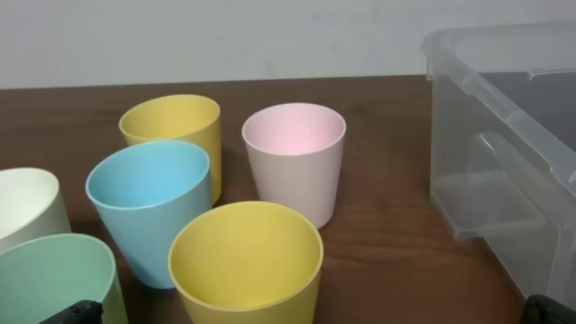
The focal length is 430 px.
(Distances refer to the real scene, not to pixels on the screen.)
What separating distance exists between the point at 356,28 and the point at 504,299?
0.383m

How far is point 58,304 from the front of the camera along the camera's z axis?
0.795ft

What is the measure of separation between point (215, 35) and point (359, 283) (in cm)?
39.2

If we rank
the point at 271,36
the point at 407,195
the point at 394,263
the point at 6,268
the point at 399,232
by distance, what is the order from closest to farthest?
1. the point at 6,268
2. the point at 394,263
3. the point at 399,232
4. the point at 407,195
5. the point at 271,36

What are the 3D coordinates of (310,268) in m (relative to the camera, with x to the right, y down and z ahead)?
(0.012, 0.055, 0.224)

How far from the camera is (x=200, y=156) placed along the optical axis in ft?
1.003

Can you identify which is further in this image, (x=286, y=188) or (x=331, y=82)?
(x=331, y=82)

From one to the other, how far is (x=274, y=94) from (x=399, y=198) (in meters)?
0.248

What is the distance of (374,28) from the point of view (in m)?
0.553

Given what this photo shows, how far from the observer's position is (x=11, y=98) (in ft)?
1.934

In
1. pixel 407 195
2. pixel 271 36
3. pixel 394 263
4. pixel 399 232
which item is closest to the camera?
pixel 394 263

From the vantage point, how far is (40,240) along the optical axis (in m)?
0.230

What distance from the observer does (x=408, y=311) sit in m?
0.277

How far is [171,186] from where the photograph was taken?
0.328 metres

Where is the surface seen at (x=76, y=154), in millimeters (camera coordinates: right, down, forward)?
(-223, -8, 463)

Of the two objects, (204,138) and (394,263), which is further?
(204,138)

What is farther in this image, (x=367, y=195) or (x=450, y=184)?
(x=367, y=195)

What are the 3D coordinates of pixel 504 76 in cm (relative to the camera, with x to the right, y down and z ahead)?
(17.0, -6.7, 33.4)

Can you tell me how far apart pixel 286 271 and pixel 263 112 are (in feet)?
0.456

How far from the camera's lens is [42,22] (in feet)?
1.846

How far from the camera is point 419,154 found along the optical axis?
0.428m

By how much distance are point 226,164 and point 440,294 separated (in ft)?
0.768

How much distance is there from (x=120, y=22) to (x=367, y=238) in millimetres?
427
